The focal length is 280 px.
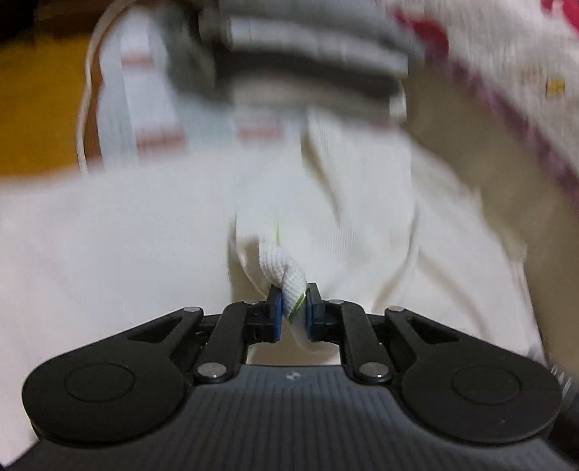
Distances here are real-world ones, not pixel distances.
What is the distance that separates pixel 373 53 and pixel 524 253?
440mm

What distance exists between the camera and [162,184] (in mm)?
256

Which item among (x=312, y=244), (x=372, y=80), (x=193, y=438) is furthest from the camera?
(x=372, y=80)

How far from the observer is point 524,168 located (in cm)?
34.7

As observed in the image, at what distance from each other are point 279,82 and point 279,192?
139 mm

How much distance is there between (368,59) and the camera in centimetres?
33.8

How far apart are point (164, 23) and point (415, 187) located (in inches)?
21.41

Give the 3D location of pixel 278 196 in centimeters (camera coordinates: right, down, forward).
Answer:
(-1.2, -4.2, 29.7)

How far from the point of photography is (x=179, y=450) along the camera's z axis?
37mm

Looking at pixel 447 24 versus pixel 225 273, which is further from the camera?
pixel 447 24

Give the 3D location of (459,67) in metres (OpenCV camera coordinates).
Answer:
(0.333, -0.329, 0.391)

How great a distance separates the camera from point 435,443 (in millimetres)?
37

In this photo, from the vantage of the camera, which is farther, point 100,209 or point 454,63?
point 454,63

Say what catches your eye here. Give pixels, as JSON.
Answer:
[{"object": "cream-white ribbed garment", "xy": [139, 237]}]

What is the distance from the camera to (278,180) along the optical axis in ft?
1.018

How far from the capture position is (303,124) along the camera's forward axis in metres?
0.377

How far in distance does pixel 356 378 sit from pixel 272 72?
1.064 ft

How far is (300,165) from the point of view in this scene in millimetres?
334
